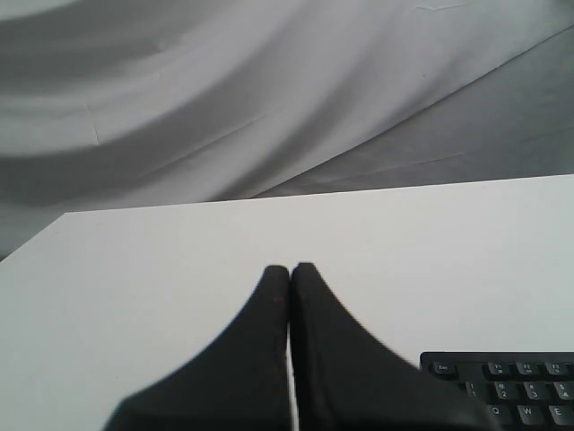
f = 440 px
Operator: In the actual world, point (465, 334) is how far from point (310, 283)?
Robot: roughly 309 millimeters
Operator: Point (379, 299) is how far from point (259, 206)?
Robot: roughly 264 millimeters
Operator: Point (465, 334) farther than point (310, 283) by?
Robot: roughly 259 millimeters
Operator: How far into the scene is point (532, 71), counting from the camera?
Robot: roughly 1038 millimeters
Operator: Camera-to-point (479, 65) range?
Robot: roughly 1049 millimeters
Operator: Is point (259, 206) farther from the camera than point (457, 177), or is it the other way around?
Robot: point (457, 177)
